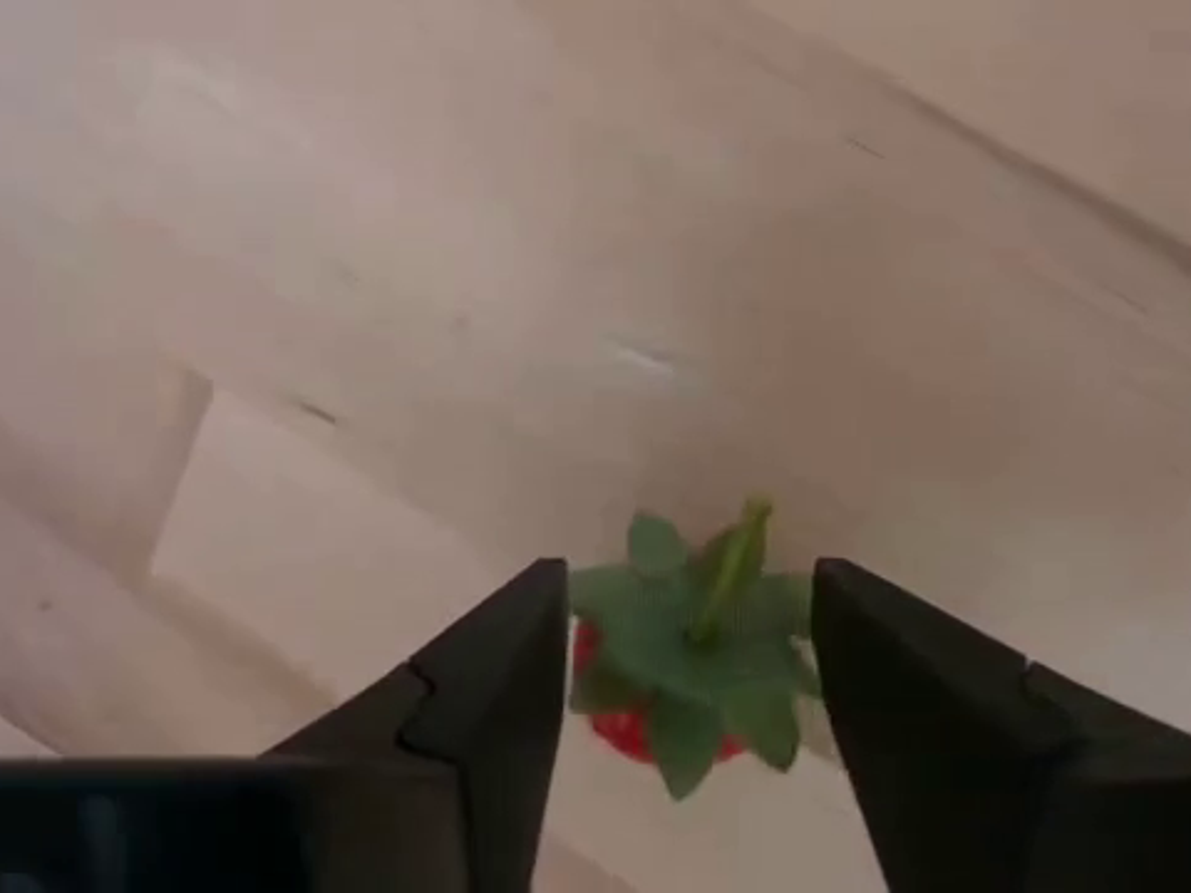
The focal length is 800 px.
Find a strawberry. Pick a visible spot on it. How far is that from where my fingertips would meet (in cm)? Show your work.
Where the fingertips would meet: pixel (705, 590), depth ≈ 10.9 cm
Strawberry: pixel (688, 651), depth ≈ 11.4 cm
Forward = object depth - fingertip depth = 11.4 - 10.9 = 0.5 cm
Right of the fingertips ≈ -0.2 cm
Down from the fingertips ≈ 0.9 cm
Distance = sqrt(forward^2 + right^2 + down^2) = sqrt(0.5^2 + (-0.2)^2 + 0.9^2) = 1.0 cm
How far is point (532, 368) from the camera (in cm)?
13.7
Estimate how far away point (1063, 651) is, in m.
0.133
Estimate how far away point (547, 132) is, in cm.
12.9
